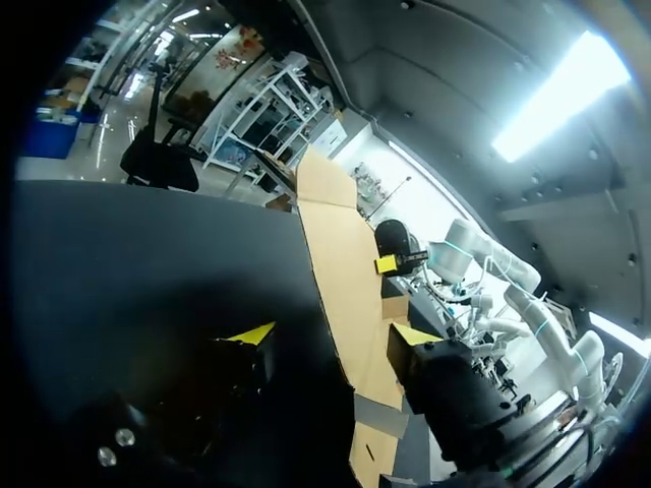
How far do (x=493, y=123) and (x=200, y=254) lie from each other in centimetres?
347.8

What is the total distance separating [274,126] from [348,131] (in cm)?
214.9

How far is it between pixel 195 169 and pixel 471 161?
4732mm

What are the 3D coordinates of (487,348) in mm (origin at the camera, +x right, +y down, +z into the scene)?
(1324, 838, 1368)

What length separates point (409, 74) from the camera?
7.986 ft

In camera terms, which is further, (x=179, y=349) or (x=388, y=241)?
(x=388, y=241)

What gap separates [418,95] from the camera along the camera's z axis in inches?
111.42

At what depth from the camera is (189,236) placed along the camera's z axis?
0.283 meters

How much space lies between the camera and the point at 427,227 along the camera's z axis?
4.527 meters

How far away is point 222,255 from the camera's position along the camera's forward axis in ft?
1.042

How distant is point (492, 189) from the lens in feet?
11.616

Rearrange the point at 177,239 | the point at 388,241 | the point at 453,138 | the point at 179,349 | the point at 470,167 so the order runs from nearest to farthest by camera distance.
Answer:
1. the point at 179,349
2. the point at 177,239
3. the point at 388,241
4. the point at 453,138
5. the point at 470,167

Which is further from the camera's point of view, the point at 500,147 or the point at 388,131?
the point at 388,131

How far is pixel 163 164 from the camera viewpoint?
2.994 feet

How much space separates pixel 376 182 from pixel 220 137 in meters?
3.531

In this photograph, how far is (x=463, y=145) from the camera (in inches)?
126.75

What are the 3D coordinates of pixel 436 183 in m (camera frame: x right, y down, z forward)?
(2.299, -1.535, 4.276)
